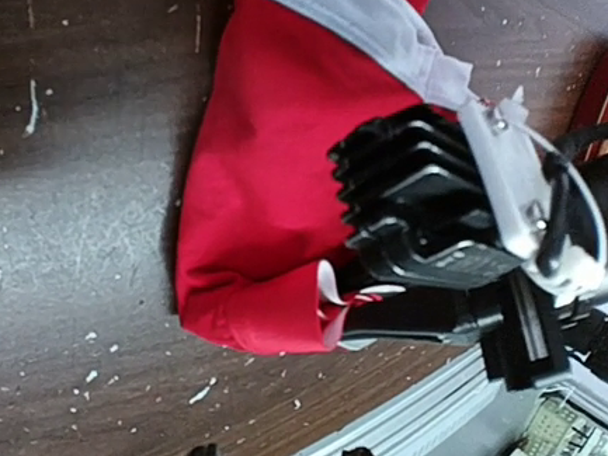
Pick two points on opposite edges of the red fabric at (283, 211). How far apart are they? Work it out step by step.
Physical size ~ 11.2 cm
Edge pixels: (246, 350), (331, 33)
Size in pixels = sqrt((331 - 246)**2 + (350 - 33)**2) = 328 px
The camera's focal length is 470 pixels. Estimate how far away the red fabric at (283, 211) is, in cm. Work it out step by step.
Distance = focal length * physical size / size in pixels = 470 * 11.2 / 328 = 16.0 cm
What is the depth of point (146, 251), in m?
0.167
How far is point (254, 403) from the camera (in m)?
0.240
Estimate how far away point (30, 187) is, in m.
0.132
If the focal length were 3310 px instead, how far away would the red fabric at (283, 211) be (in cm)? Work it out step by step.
Distance = focal length * physical size / size in pixels = 3310 * 11.2 / 328 = 113.0 cm
